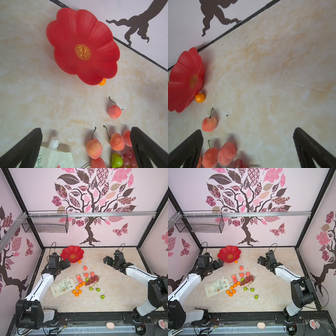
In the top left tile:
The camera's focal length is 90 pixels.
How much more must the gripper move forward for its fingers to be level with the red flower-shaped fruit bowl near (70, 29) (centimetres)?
Roughly 30.4cm.
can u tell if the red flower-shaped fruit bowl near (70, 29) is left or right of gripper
Left.
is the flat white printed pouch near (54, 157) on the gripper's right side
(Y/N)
N.
